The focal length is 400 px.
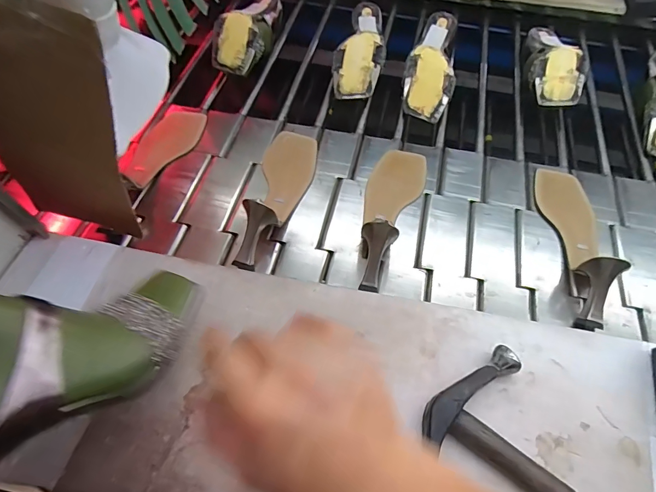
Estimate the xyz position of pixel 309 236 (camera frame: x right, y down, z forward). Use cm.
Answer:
(-2.4, -1.1, 52.6)

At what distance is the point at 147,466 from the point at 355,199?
0.388 meters

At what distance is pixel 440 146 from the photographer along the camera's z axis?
0.622m

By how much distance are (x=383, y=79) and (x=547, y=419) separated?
2.655 ft

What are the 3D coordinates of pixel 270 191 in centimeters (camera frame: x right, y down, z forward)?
(-7.8, -7.4, 55.5)

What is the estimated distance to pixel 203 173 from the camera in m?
0.587

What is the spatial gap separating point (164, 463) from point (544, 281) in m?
0.455

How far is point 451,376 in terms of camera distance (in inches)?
14.48

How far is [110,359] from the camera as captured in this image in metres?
0.327

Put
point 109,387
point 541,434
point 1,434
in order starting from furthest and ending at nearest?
point 541,434 > point 109,387 > point 1,434

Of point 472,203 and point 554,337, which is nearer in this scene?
point 554,337

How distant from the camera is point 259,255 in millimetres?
517

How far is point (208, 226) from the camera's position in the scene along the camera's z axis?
535 mm

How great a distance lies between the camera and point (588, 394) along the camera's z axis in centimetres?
35.9

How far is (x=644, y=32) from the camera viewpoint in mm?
804

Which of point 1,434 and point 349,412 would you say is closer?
point 349,412

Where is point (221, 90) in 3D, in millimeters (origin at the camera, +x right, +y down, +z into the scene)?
(-173, -255, 674)

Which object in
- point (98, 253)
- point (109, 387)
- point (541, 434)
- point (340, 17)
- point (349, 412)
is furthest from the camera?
point (340, 17)

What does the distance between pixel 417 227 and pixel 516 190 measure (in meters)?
0.164

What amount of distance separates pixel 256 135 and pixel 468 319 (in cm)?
42.1

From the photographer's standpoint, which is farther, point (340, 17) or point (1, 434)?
point (340, 17)

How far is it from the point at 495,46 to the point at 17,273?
892mm

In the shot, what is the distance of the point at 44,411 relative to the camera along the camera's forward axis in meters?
0.258
